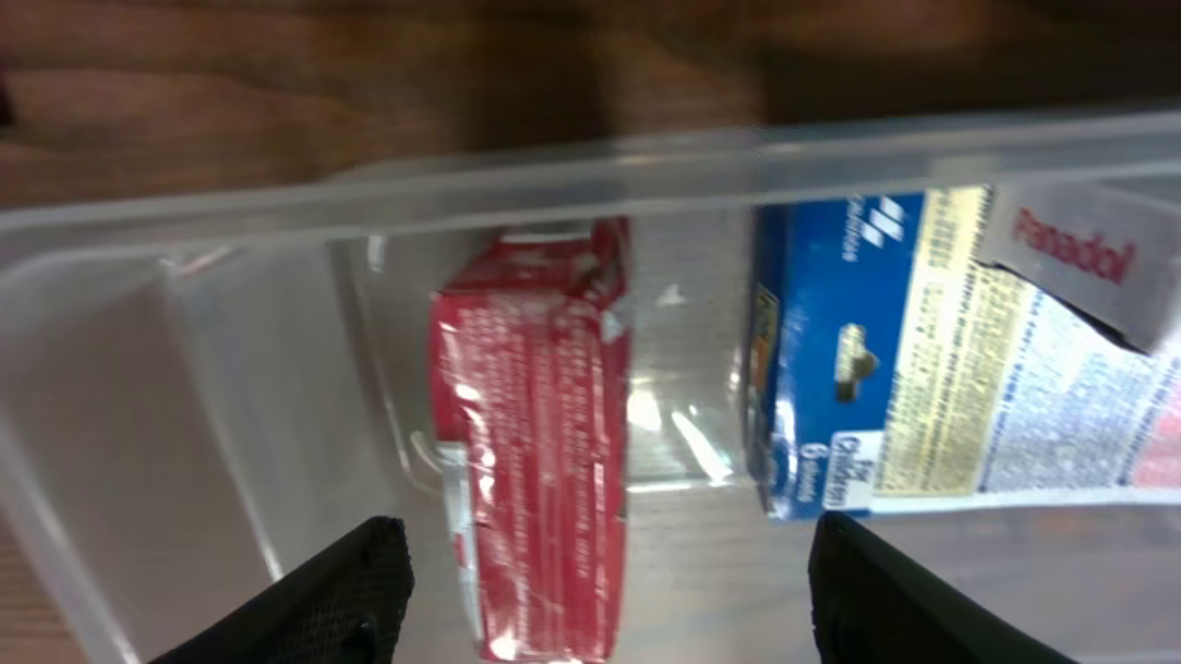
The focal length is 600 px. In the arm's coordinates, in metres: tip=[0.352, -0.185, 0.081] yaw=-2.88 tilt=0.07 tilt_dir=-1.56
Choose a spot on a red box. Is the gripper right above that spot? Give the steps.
Red box: at (502, 380)
Where the gripper would land: (587, 330)
Gap right in the picture ≈ -0.017 m
Gap up in the picture ≈ 0.015 m, after correcting for the viewing angle (in raw pixels, the point is below the landing spot)
Picture right, in the arm's axes = (cos(yaw), sin(yaw)) = (cos(-2.88), sin(-2.88)) = (-0.966, -0.259)
Picture up, in the arm's axes = (-sin(yaw), cos(yaw)) = (0.259, -0.966)
Move = gap right * picture right + gap up * picture up = -0.017 * (-0.966, -0.259) + 0.015 * (0.259, -0.966) = (0.020, -0.010) m
Target = tip + move = (0.352, -0.185) + (0.020, -0.010) = (0.372, -0.195) m
Distance to move = sqrt(0.020^2 + (-0.010)^2) = 0.022 m
Lined up (within 0.02 m)? 0.022 >= 0.02, so no
